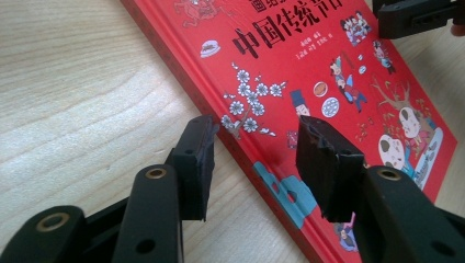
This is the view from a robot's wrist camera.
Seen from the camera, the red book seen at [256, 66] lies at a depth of 12.8 cm.
